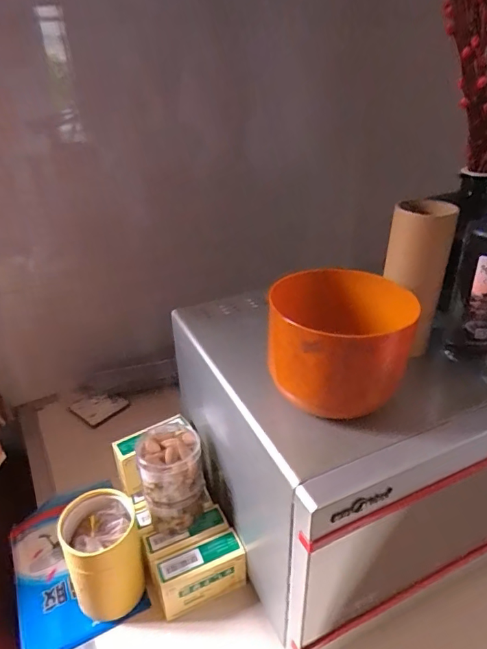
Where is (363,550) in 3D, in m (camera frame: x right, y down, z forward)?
(0.160, 0.301, 0.598)

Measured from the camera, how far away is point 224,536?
1.830ft

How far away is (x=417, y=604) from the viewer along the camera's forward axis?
0.535 metres

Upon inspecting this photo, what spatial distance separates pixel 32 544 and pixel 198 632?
264mm

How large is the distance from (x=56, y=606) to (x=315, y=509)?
40.6 centimetres

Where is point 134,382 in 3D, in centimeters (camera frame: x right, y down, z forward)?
(-21.6, 11.5, 89.1)

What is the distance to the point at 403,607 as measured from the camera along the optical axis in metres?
0.530

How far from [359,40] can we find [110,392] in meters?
0.706

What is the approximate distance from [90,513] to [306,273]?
37.9 cm

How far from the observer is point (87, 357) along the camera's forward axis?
1.410 meters

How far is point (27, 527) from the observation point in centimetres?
64.4

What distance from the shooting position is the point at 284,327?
14.51 inches

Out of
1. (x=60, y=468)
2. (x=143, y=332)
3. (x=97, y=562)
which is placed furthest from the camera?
(x=143, y=332)

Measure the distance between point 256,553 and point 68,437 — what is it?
0.561 m

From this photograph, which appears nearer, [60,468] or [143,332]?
[60,468]

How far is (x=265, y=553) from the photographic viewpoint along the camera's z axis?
1.781 ft

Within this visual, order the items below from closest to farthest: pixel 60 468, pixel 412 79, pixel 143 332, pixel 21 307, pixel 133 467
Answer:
pixel 133 467, pixel 412 79, pixel 60 468, pixel 21 307, pixel 143 332

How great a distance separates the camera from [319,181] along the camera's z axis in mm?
852

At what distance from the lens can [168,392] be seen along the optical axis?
0.922 m

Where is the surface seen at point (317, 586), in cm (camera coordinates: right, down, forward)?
(9.2, 32.6, 55.8)

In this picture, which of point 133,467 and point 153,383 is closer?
point 133,467

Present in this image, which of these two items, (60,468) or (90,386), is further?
(60,468)
